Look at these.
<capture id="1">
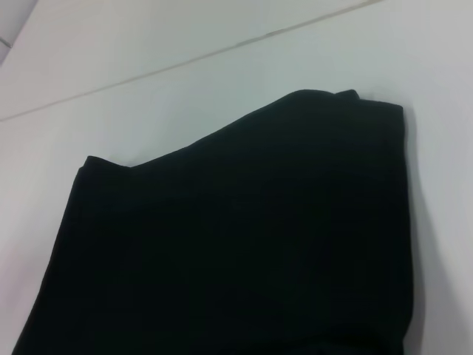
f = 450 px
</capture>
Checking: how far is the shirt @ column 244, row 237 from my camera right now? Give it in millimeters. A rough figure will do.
275 millimetres
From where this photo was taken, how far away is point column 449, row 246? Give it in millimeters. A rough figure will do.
211 millimetres
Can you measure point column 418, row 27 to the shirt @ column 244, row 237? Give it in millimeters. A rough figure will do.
172 millimetres
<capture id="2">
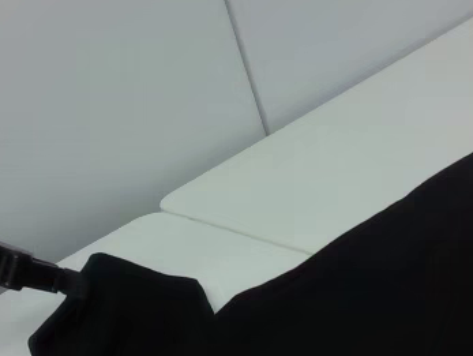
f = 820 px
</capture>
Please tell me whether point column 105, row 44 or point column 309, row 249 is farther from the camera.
Point column 105, row 44
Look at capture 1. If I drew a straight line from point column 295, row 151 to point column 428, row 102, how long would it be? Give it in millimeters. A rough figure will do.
81 millimetres
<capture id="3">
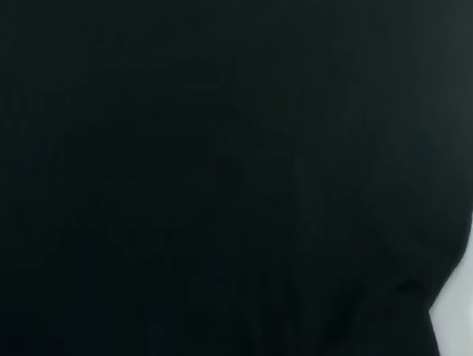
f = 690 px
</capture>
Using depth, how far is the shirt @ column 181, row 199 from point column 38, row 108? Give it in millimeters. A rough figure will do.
88 millimetres
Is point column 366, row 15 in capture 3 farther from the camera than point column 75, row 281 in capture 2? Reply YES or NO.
NO
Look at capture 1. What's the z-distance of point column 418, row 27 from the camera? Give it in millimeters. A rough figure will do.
287 millimetres
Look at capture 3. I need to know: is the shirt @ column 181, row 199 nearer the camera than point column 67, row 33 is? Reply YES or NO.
YES
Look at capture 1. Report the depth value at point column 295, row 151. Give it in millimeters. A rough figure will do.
285 millimetres
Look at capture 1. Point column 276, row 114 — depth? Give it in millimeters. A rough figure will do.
312 millimetres
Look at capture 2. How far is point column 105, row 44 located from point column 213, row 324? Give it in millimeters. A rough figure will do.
365 millimetres
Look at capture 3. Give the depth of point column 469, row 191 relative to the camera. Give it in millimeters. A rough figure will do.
245 millimetres
